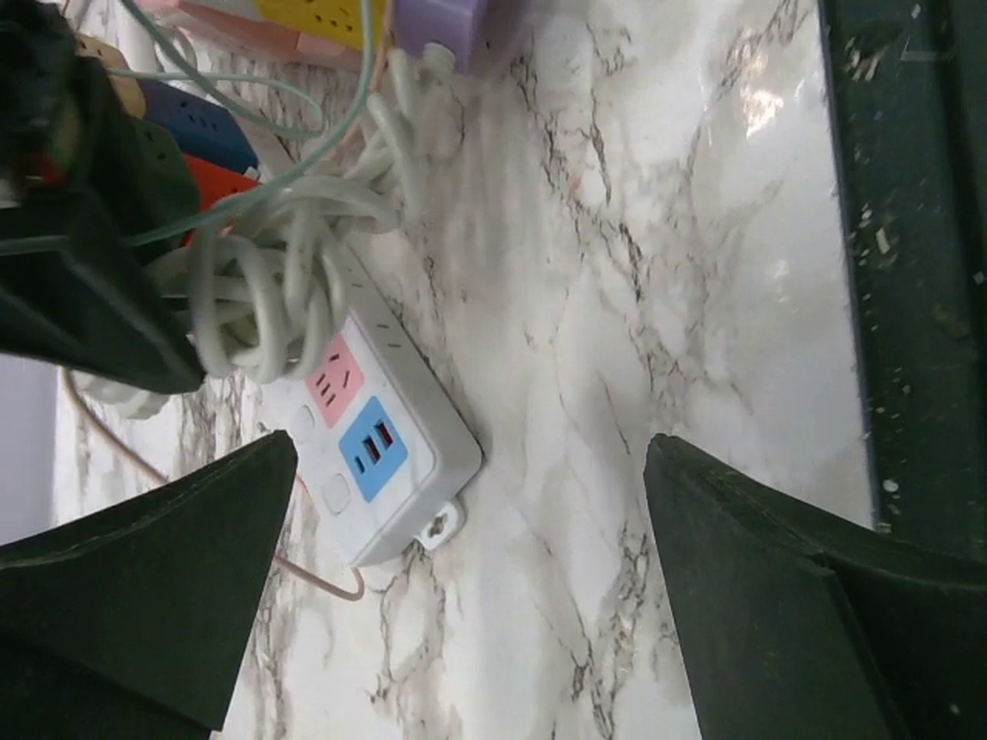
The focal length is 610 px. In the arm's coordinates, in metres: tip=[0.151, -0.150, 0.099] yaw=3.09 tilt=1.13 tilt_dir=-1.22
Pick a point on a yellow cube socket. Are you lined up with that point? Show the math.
Yellow cube socket: pixel (336, 23)
Going straight down, the gripper lands at: (636, 449)
Offset right in the picture ≈ -0.100 m
Offset up in the picture ≈ 0.178 m
Picture right, in the arm's axes = (cos(yaw), sin(yaw)) = (cos(3.09), sin(3.09)) = (-0.999, 0.052)
Picture up, in the arm's axes = (-sin(yaw), cos(yaw)) = (-0.052, -0.999)
Move = offset right * picture right + offset up * picture up = -0.100 * (-0.999, 0.052) + 0.178 * (-0.052, -0.999) = (0.091, -0.183) m
New position = tip + move = (0.151, -0.150) + (0.091, -0.183) = (0.242, -0.333) m
Length of the move = sqrt(0.091^2 + (-0.183)^2) = 0.204 m
Lined up (within 0.02 m)? 0.204 >= 0.02, so no
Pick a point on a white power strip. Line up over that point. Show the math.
White power strip: pixel (386, 446)
Going straight down, the gripper lands at: (636, 449)
Offset right in the picture ≈ -0.097 m
Offset up in the picture ≈ 0.001 m
Picture right, in the arm's axes = (cos(yaw), sin(yaw)) = (cos(3.09), sin(3.09)) = (-0.999, 0.052)
Picture up, in the arm's axes = (-sin(yaw), cos(yaw)) = (-0.052, -0.999)
Move = offset right * picture right + offset up * picture up = -0.097 * (-0.999, 0.052) + 0.001 * (-0.052, -0.999) = (0.097, -0.006) m
New position = tip + move = (0.151, -0.150) + (0.097, -0.006) = (0.248, -0.156) m
Length of the move = sqrt(0.097^2 + (-0.006)^2) = 0.097 m
Already lined up (within 0.02 m)? 0.097 >= 0.02, so no
